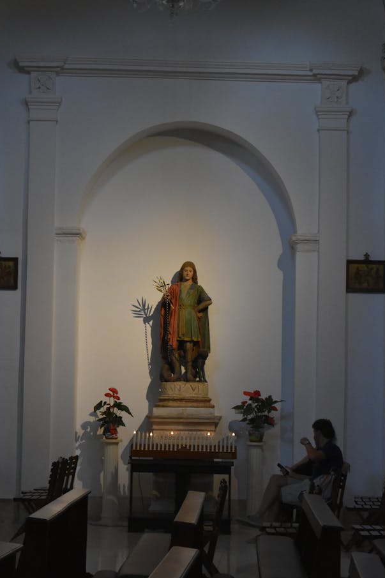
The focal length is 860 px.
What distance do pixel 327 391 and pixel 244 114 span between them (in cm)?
331

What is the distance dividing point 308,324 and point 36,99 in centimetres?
401

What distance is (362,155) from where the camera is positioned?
9.92 m

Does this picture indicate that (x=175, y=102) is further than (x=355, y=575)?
Yes

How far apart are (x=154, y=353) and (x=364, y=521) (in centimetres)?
335

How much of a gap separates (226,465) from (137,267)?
2806 mm

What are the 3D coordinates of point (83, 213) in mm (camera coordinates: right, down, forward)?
(-1311, -904, 10319)

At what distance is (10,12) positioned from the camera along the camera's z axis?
995 cm

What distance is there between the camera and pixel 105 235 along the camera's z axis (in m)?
10.4

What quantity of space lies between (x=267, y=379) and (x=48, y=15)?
195 inches

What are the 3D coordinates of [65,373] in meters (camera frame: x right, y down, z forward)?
(-1.42, 0.94, 9.65)

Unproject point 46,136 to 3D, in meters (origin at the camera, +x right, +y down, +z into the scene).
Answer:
(-1.66, -1.73, 9.78)

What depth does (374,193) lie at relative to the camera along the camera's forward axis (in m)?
9.88

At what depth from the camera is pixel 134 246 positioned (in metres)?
10.4

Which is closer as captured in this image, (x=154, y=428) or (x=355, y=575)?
(x=355, y=575)

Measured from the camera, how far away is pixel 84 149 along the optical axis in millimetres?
9849

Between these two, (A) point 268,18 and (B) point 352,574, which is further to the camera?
(A) point 268,18

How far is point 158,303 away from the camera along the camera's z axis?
10.3 meters

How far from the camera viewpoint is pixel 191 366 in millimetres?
9725

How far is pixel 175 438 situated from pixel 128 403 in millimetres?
1116

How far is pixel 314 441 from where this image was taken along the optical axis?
30.8ft
